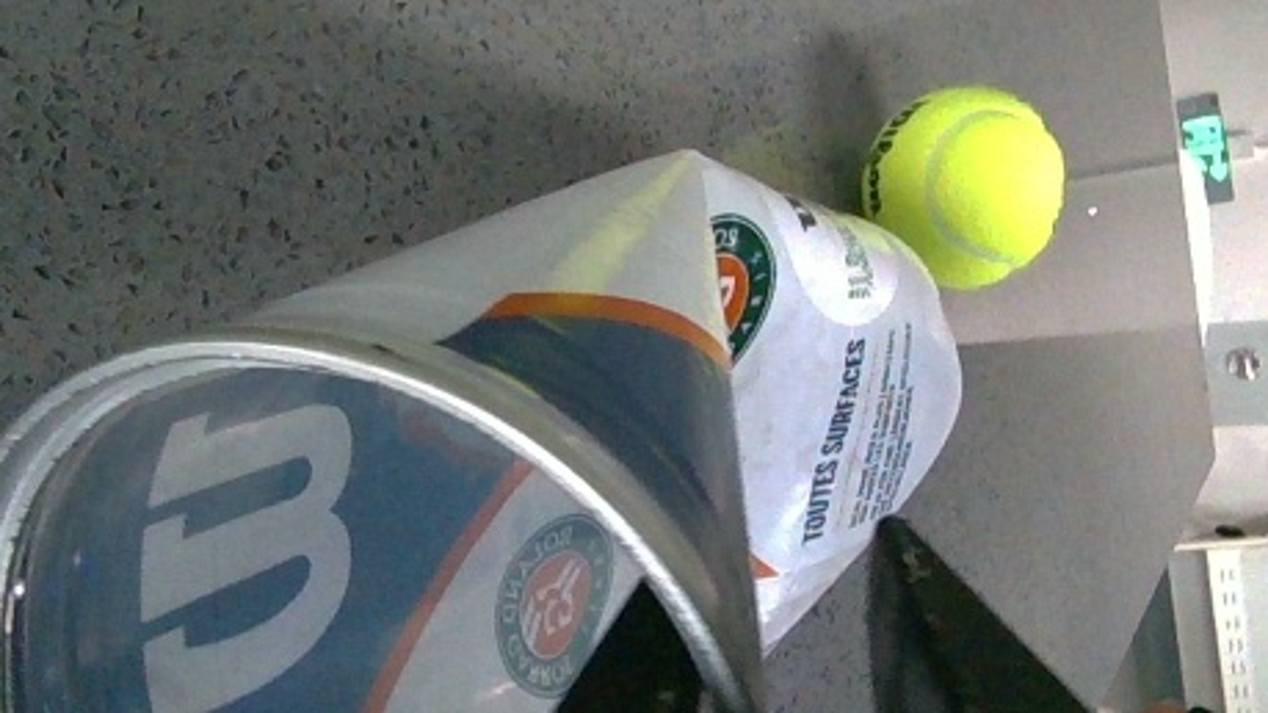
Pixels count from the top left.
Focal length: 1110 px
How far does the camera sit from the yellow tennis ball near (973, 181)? 342 millimeters
